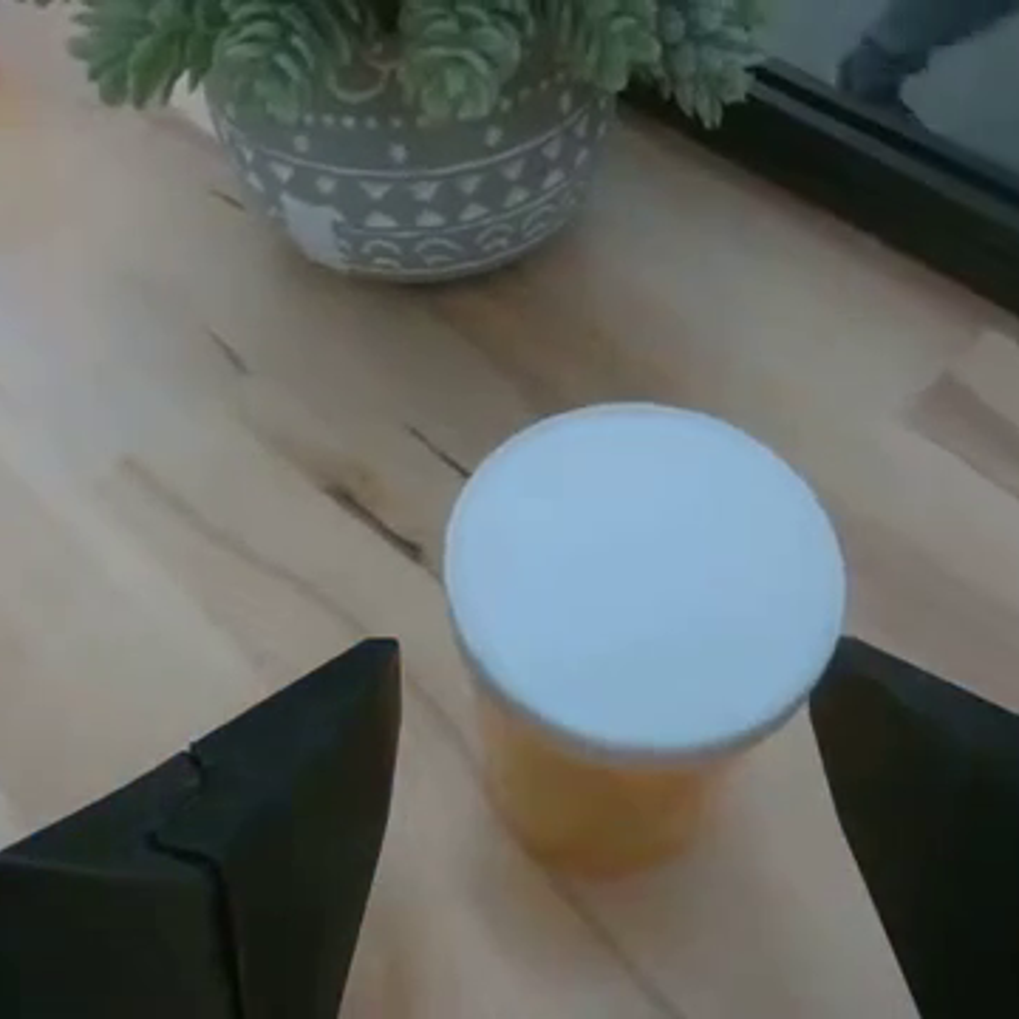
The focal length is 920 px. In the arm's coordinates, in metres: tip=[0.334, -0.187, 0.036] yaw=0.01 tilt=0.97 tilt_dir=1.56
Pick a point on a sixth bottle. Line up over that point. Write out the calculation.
Sixth bottle: at (646, 612)
Going straight down, the gripper lands at: (613, 675)
Offset right in the image ≈ 0.002 m
Offset up in the image ≈ -0.001 m
Image right, in the arm's axes = (cos(yaw), sin(yaw)) = (cos(0.01), sin(0.01)) = (1.000, 0.010)
Image up, in the arm's axes = (-sin(yaw), cos(yaw)) = (-0.010, 1.000)
Move = offset right × image right + offset up × image up = 0.002 × (1.000, 0.010) + (-0.001) × (-0.010, 1.000) = (0.002, -0.001) m
Goal = tip + move = (0.334, -0.187) + (0.002, -0.001) = (0.336, -0.188) m
Length of the move = √(0.002² + (-0.001)²) = 0.002 m
Lined up already (within 0.02 m)? 0.002 < 0.02, so yes
